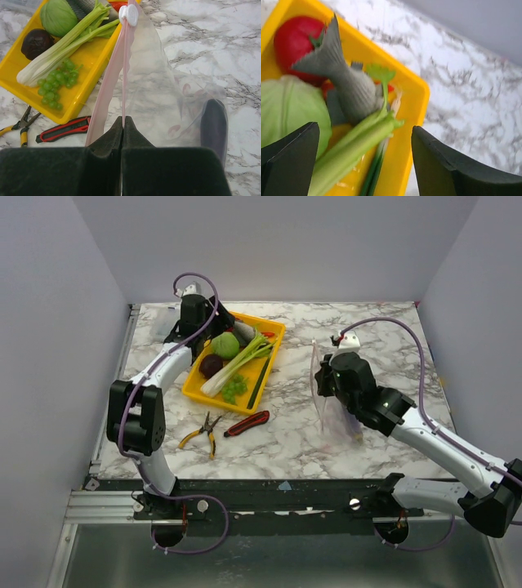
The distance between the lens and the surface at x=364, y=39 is 300 millimetres.
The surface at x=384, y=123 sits 285 millimetres from the camera.
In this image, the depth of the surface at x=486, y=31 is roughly 564 millimetres.
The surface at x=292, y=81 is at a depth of 222 millimetres.
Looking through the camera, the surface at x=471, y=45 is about 597 millimetres away.
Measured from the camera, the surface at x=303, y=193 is 116 millimetres away.
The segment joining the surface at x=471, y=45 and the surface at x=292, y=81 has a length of 496 millimetres.
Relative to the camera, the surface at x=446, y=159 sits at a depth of 91 millimetres.
